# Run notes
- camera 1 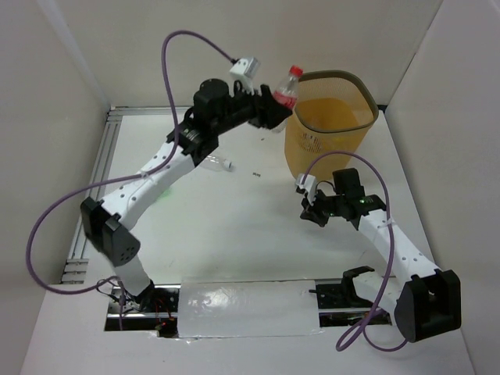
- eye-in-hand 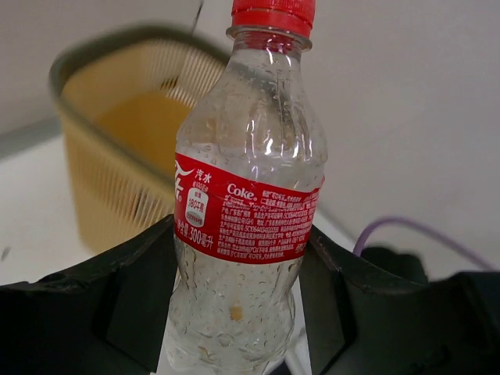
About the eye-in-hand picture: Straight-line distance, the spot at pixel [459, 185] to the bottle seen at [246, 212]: 63.0 cm.
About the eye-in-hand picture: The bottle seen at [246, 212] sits 9.7 cm from the camera.
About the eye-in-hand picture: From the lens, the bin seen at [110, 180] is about 31.3 cm away.
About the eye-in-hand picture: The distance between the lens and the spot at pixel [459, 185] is 58.1 cm.
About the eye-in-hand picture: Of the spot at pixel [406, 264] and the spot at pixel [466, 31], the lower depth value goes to the spot at pixel [406, 264].
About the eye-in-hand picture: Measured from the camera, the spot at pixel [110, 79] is 37.4 cm away.
